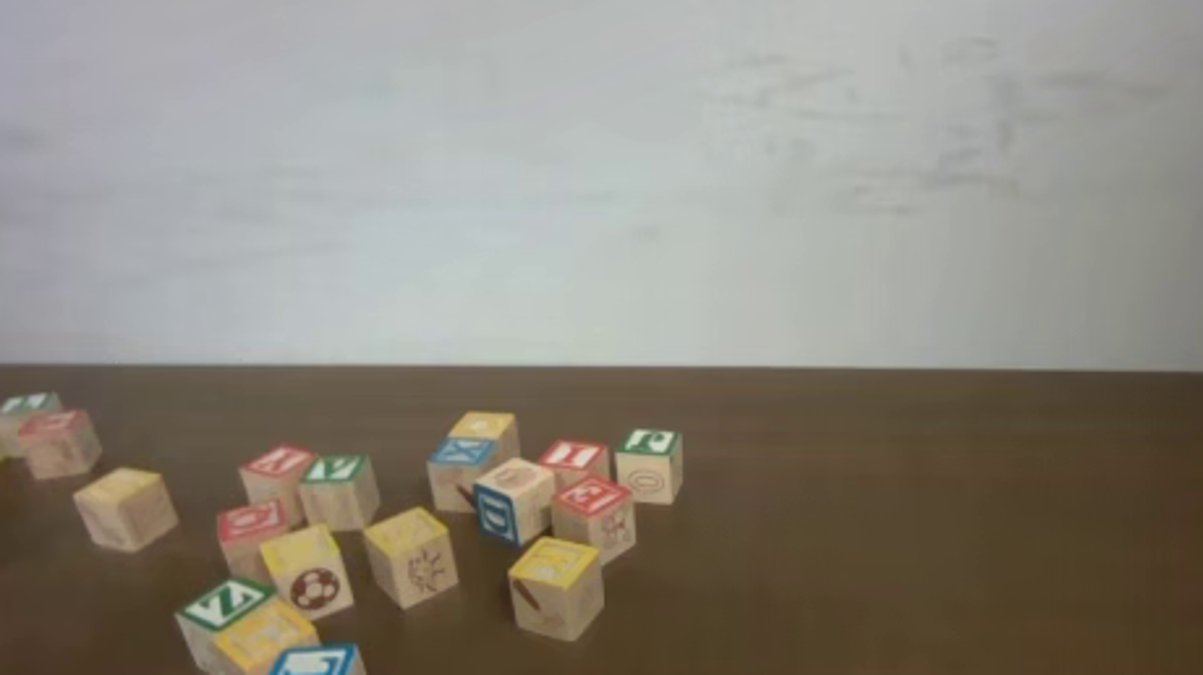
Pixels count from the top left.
1. To move the yellow-faced cube at (411,555) away from the middle of the image, do I slide it right or left?
left
2. With col = int(2 * x / width), which index would the yellow-faced cube at (411,555) get, column 1 or column 0?
column 0
